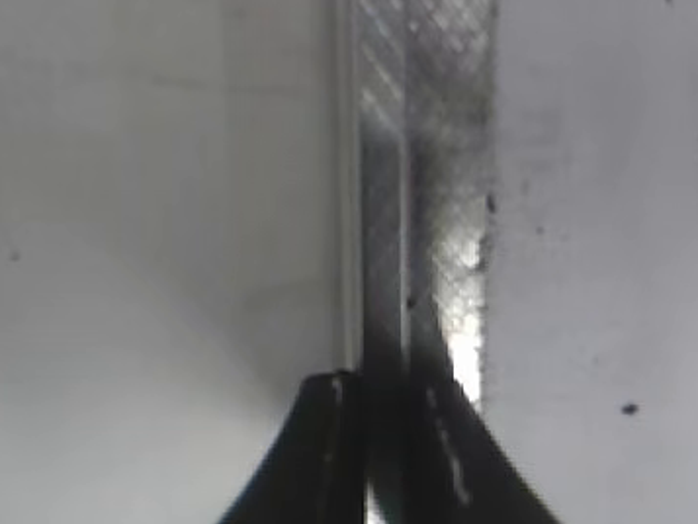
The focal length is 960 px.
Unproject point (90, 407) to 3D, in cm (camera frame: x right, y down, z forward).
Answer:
(-3.4, 1.9, 12.8)

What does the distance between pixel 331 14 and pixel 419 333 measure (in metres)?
0.041

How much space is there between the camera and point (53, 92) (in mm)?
113

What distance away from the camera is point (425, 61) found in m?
0.111

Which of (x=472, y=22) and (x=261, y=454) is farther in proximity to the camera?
(x=261, y=454)

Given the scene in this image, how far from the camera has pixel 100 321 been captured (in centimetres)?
12.4

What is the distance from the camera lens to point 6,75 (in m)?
0.111

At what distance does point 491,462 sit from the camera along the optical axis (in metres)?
0.097

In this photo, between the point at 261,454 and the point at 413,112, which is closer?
the point at 413,112

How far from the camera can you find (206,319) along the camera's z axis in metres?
0.126

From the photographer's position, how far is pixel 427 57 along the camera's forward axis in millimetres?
111

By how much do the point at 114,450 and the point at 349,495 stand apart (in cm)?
5.1

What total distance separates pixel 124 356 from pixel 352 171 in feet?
0.127

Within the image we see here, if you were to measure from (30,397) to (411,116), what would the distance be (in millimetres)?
61

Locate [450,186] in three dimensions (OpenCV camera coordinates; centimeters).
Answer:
(1.2, -0.9, 11.7)

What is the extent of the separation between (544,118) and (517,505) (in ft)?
0.158

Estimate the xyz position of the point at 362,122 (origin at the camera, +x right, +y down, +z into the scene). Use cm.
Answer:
(0.2, -1.7, 11.3)

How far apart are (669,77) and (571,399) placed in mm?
44

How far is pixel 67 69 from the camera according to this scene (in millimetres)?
112

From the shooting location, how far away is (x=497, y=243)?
0.397 ft
